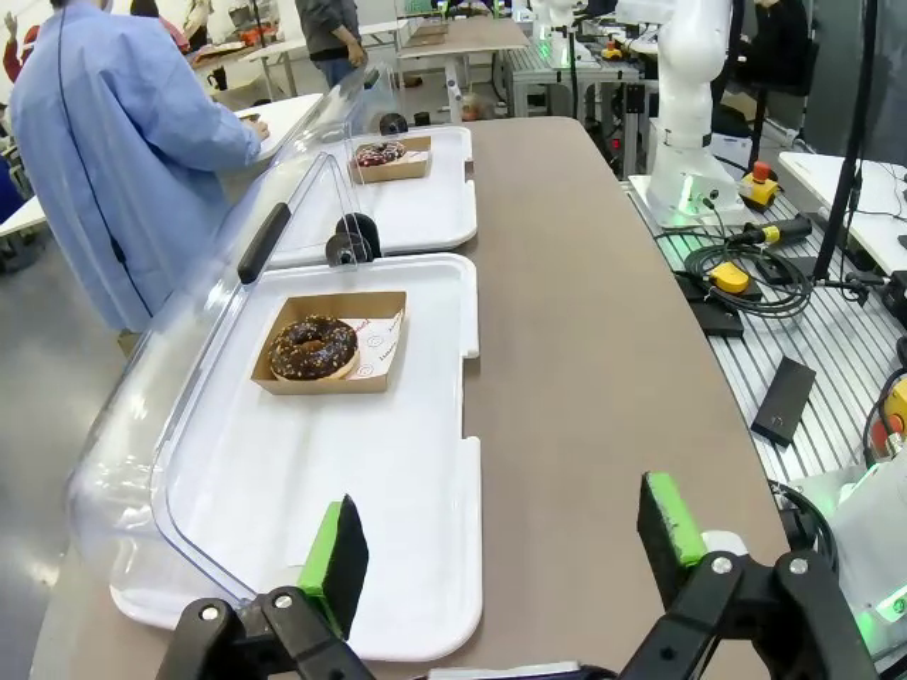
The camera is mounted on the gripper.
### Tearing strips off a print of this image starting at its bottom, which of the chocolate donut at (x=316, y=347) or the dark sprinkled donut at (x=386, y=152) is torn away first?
the chocolate donut

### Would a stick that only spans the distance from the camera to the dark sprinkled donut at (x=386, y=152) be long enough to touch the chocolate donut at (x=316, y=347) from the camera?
yes

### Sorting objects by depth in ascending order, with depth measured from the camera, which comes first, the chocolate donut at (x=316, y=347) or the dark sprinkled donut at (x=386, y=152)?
the chocolate donut

